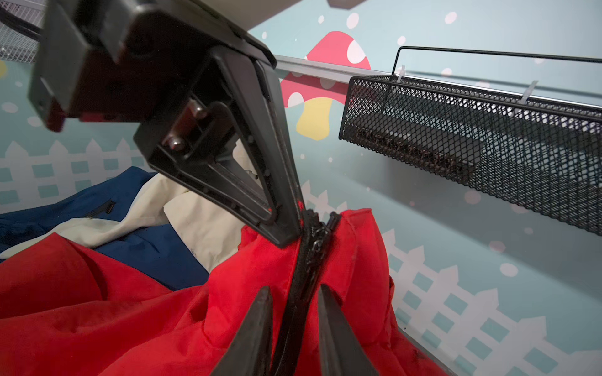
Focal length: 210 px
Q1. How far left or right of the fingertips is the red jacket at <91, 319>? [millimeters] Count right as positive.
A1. -203

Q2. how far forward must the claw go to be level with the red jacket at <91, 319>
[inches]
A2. 2.6

